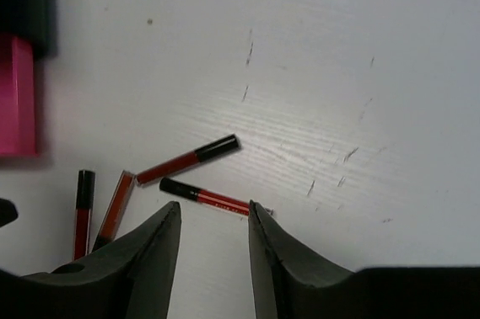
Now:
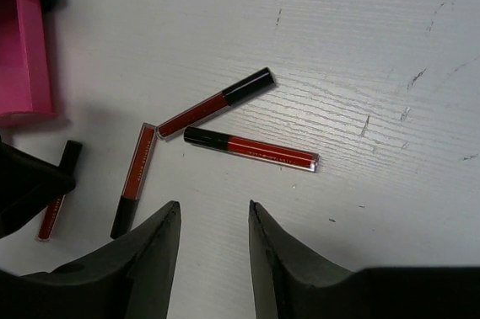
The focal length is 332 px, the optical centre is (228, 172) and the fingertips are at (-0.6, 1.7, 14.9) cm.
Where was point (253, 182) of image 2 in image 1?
[218, 229]
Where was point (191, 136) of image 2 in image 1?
[166, 186]
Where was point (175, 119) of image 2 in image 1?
[152, 170]
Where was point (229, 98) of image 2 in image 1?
[200, 156]
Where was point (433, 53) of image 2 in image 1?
[363, 136]
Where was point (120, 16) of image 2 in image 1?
[107, 72]
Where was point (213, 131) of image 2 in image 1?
[184, 183]
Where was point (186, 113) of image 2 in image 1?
[162, 165]
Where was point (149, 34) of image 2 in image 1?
[133, 92]
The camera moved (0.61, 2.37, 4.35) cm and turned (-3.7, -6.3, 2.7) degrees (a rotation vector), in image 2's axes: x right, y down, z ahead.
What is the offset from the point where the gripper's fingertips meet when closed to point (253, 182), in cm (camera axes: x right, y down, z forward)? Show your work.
Match in image 1: (218, 229)
Lens distortion: small
Corrected for the turn = (218, 229) rotated by (3.7, 6.3, -2.7) degrees = (257, 207)
Disparity in y = 207 - 182 = 25 px
Pixels from centre = 207 - 172 = 35 px
Depth = (focal length * move down - pixels from centre * move ahead) / disparity = (332 * 2.37 - 35 * 4.35) / 25 = (786.84 - 152.25) / 25 = 634.59 / 25 = 25.4 cm
Right of the camera = (x - centre x) * depth / focal length = (253 - 228) * 25.4 / 332 = 1.9 cm
Down from the camera = (y - centre y) * depth / focal length = (182 - 172) * 25.4 / 332 = 0.8 cm
From the fingertips = (right, down, depth) - fingertips = (1.9, 0.8, 25.4) - (-0.6, 1.7, 14.9) = (2.5, -0.9, 10.5) cm
Between the fingers? no
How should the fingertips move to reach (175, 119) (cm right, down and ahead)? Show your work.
Match in image 1: (152, 170)
Lens distortion: small
Corrected for the turn = (152, 170) rotated by (3.7, 6.3, -2.7) degrees = (189, 151)
Disparity in y = 151 - 119 = 32 px
Pixels from centre = 151 - 172 = -21 px
Depth = (focal length * move down - pixels from centre * move ahead) / disparity = (332 * 2.37 - (-21) * 4.35) / 32 = (786.84 - (-91.35)) / 32 = 878.19 / 32 = 27.4 cm
Right of the camera = (x - centre x) * depth / focal length = (175 - 228) * 27.4 / 332 = -4.4 cm
Down from the camera = (y - centre y) * depth / focal length = (119 - 172) * 27.4 / 332 = -4.4 cm
From the fingertips = (right, down, depth) - fingertips = (-4.4, -4.4, 27.4) - (-0.6, 1.7, 14.9) = (-3.8, -6.1, 12.5) cm
Between the fingers? no
